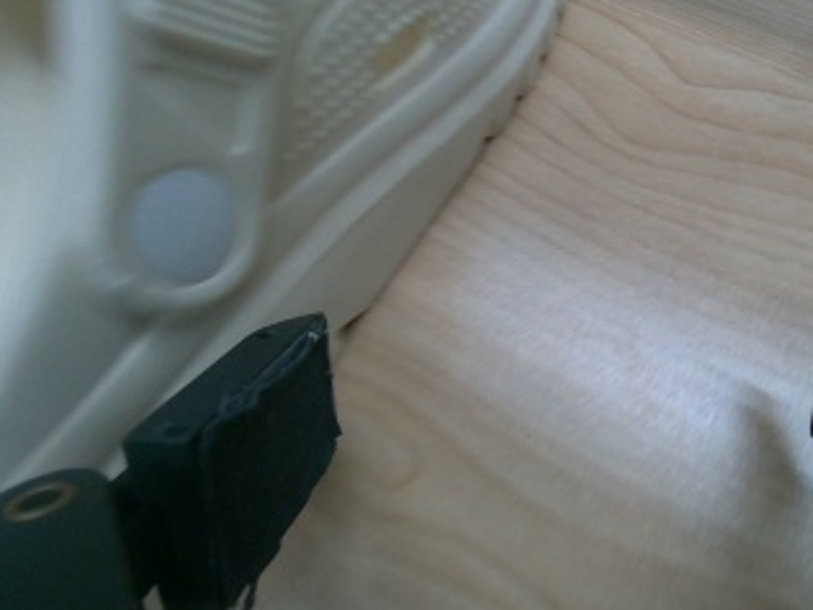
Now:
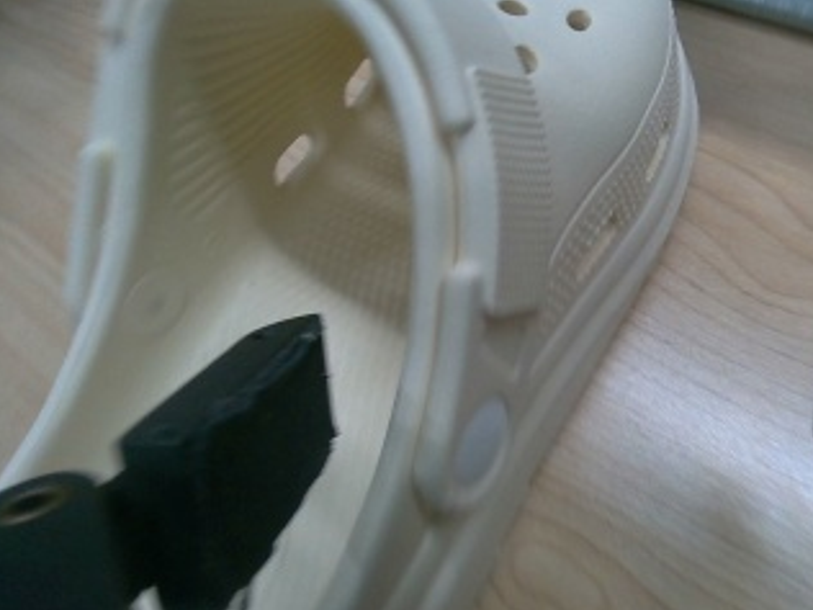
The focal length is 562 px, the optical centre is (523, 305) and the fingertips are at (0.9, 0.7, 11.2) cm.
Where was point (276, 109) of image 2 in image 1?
out of view
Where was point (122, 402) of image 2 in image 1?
out of view
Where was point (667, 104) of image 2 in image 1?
out of view
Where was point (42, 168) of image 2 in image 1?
out of view
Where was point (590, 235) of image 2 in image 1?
[384, 28]
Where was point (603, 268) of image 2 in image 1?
[417, 86]
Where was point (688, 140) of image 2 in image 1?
out of view
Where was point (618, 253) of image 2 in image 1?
[442, 74]
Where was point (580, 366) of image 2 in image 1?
[392, 203]
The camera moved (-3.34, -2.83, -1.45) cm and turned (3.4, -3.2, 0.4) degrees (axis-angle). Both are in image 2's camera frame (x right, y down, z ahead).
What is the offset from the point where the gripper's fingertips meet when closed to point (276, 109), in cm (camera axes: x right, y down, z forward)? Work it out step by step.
Match in image 1: out of view, so can't triangulate
Depth by eye: about 16.6 cm
Right of the camera: about -7.4 cm
Down from the camera: about -5.9 cm
From the fingertips = (right, down, depth) - fingertips = (-7.4, -5.9, 16.6) - (0.9, 0.7, 11.2) = (-8.3, -6.6, 5.4) cm
Between the fingers? no
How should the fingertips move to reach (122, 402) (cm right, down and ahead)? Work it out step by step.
Match in image 1: out of view, so can't triangulate
Depth by eye: about 15.4 cm
Right of the camera = (x - centre x) * depth / focal length = (122 - 523) * 15.4 / 562 = -11.0 cm
Down from the camera = (y - centre y) * depth / focal length = (402 - 305) * 15.4 / 562 = 2.7 cm
From the fingertips = (right, down, depth) - fingertips = (-11.0, 2.7, 15.4) - (0.9, 0.7, 11.2) = (-11.9, 2.0, 4.2) cm
Between the fingers? no
